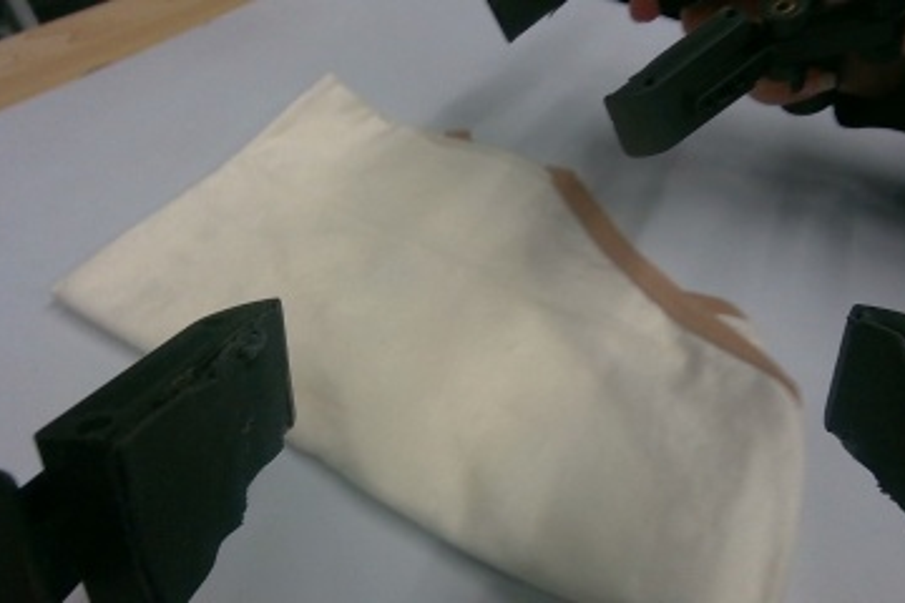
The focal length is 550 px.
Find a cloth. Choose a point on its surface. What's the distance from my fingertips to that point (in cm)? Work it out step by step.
Where the fingertips would meet: pixel (557, 333), depth: about 11.2 cm
Cloth: pixel (546, 398), depth: about 16.6 cm
Ahead = object depth - fingertip depth = 16.6 - 11.2 = 5.4 cm
Right of the fingertips: about 0.2 cm
Down from the fingertips: about 2.3 cm
Total distance = sqrt(ahead^2 + right^2 + down^2) = sqrt(5.4^2 + 0.2^2 + 2.3^2) = 5.9 cm
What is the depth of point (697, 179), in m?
0.27
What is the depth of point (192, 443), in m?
0.06
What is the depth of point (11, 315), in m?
0.17
